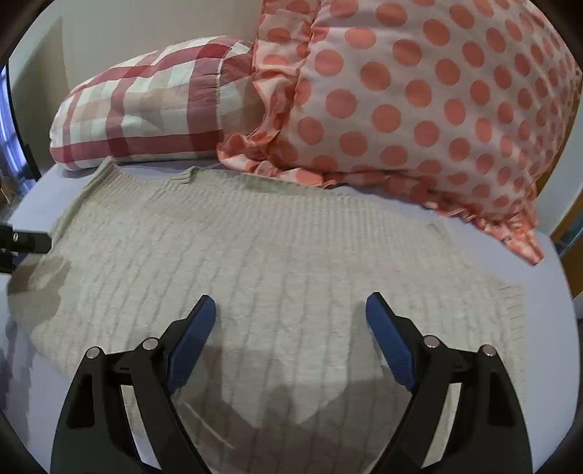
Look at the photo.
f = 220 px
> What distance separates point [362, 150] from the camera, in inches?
around 7.9 inches
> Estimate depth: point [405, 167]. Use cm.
around 20.5 centimeters
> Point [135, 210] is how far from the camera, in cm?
around 17.3 centimeters
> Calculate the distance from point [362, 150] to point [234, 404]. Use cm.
around 22.3 centimeters
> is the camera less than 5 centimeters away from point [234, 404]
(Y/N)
N
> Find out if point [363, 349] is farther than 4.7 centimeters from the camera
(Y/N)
Y
